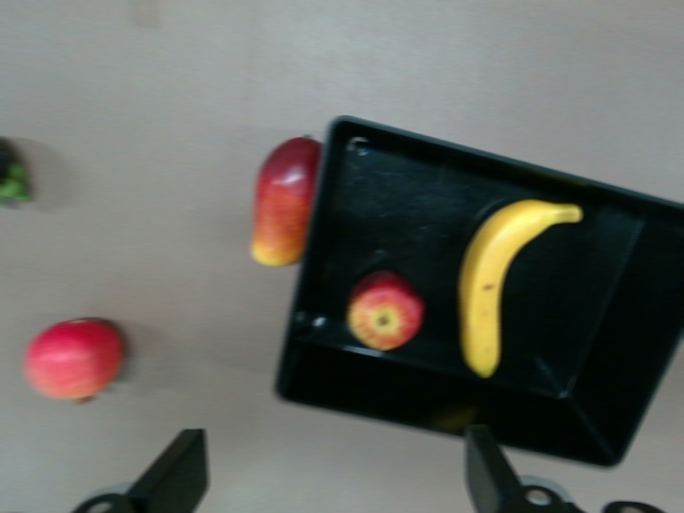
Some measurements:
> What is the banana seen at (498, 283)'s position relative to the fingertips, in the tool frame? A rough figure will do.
135 mm right, then 28 mm up, then 256 mm forward
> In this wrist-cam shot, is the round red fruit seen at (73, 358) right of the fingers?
no
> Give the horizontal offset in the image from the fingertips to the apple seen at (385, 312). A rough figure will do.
26 mm right
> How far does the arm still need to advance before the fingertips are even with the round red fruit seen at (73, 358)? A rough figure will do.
roughly 243 mm
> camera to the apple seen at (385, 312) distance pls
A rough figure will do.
roughly 394 mm
